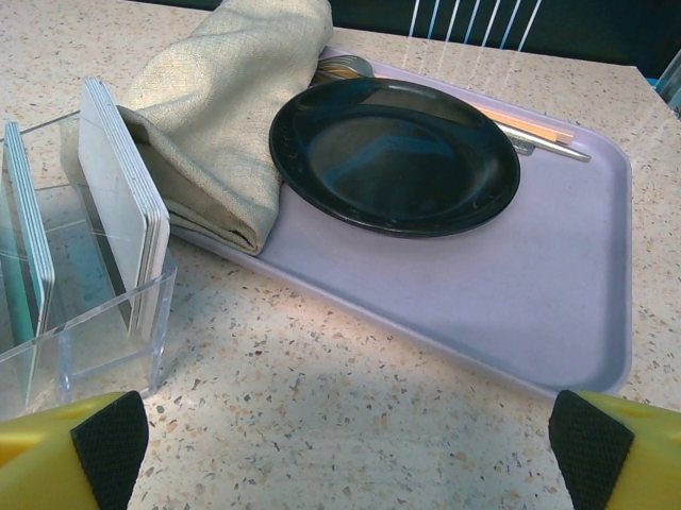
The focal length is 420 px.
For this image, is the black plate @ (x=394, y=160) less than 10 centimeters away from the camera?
No.
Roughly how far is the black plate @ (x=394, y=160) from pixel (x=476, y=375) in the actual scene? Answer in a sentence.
It comes to 13.7 centimeters.
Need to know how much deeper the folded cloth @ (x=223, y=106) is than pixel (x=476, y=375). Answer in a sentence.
The folded cloth @ (x=223, y=106) is 6.1 centimeters farther back.
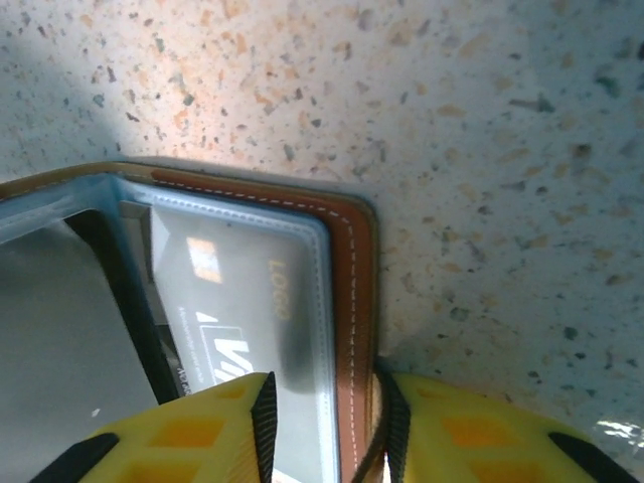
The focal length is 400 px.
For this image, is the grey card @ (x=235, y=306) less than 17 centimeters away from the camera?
Yes.
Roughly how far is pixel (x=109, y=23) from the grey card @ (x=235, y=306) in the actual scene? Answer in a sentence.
It comes to 6.8 centimeters.
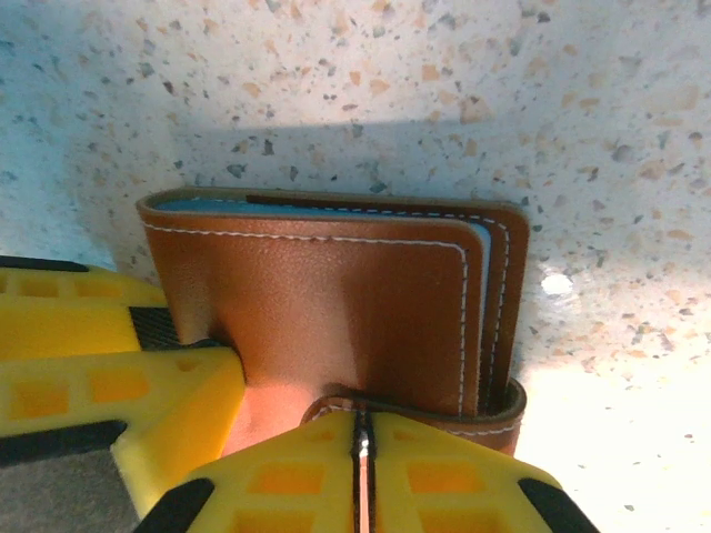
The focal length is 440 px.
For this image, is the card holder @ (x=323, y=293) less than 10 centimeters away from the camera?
Yes.
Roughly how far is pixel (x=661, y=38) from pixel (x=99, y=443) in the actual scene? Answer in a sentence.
It comes to 10.4 centimeters.
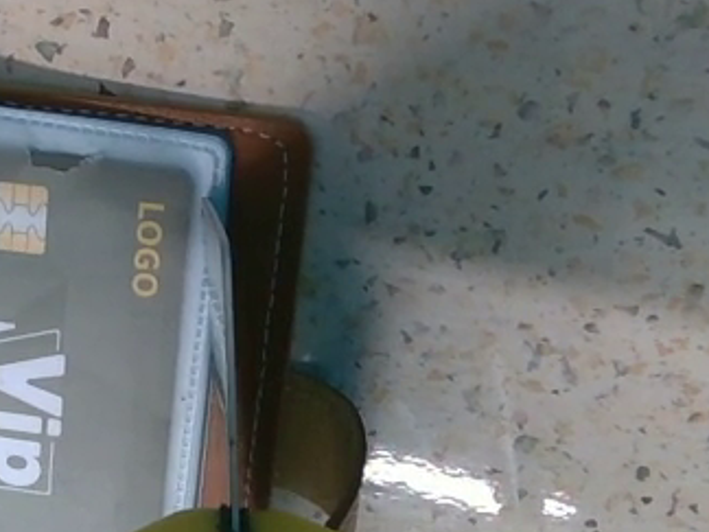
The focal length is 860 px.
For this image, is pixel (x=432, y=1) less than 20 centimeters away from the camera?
Yes.
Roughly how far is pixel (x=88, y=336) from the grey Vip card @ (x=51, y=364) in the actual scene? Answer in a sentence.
It comes to 0.8 centimeters.
